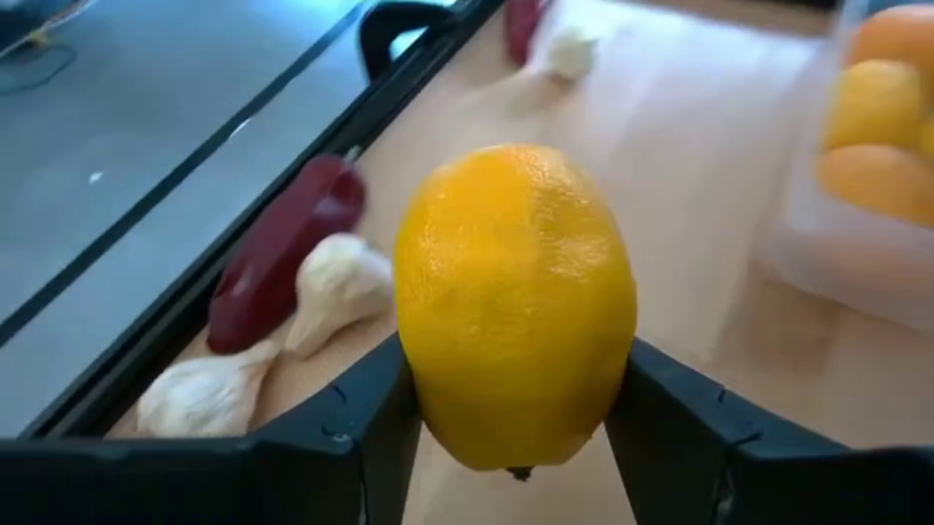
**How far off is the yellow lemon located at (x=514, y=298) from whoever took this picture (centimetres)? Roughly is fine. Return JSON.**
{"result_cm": 8}

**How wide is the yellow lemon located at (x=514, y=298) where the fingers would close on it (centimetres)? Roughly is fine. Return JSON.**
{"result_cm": 4}

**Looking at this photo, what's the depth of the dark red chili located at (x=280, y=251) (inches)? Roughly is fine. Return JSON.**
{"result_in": 10}

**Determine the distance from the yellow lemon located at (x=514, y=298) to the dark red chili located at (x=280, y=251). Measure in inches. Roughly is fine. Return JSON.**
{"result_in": 8}

